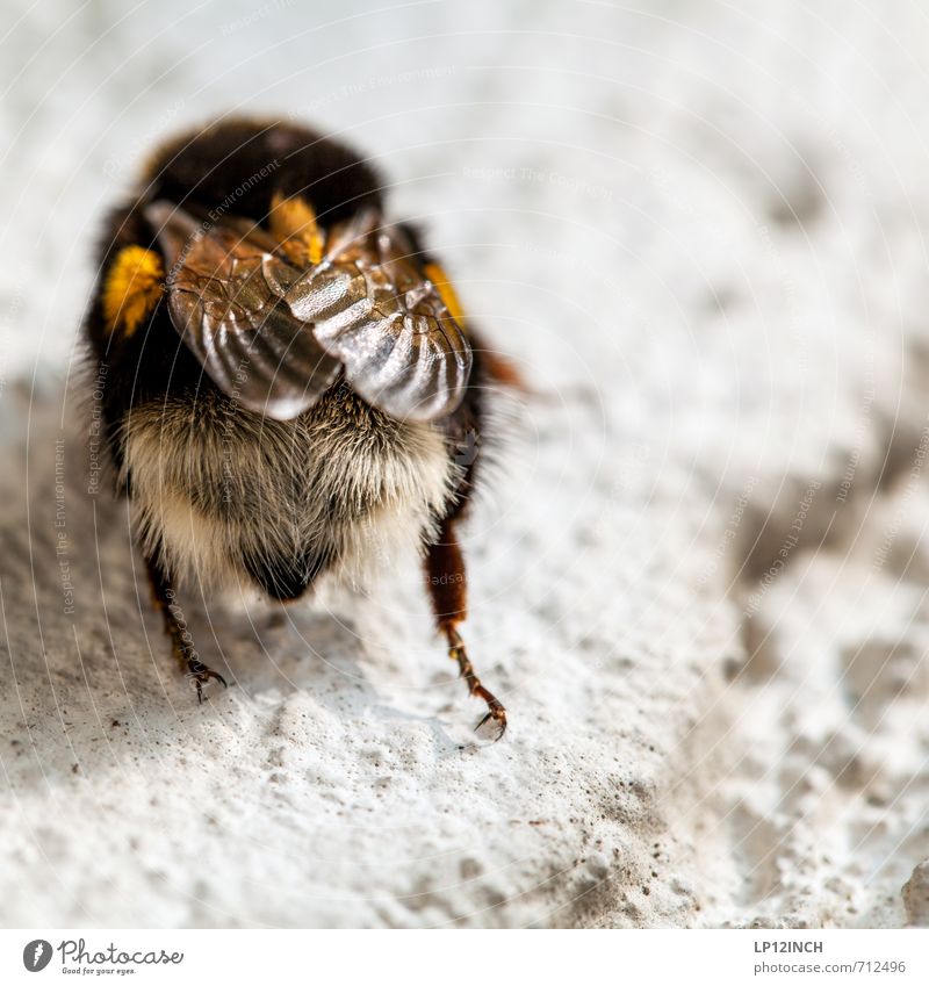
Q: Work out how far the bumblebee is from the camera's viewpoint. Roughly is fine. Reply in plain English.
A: It's about 34mm away.
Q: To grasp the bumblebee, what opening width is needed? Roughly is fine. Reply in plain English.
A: 9mm wide.
